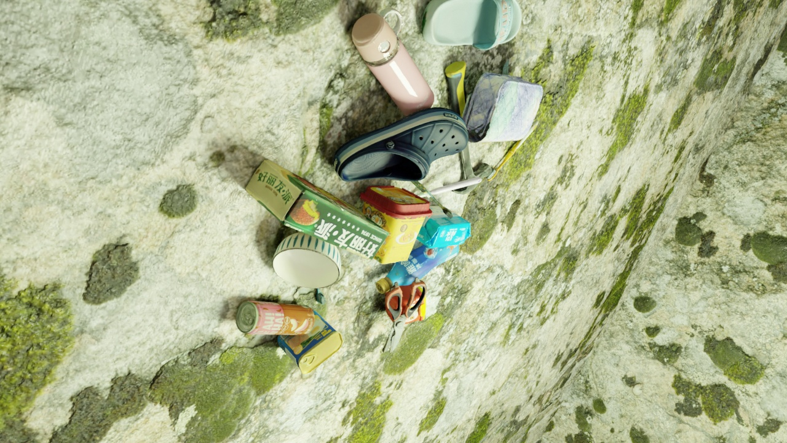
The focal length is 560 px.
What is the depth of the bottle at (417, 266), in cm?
125.2
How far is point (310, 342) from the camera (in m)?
1.074
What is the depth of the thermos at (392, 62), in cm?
91.5
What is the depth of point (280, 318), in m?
0.995
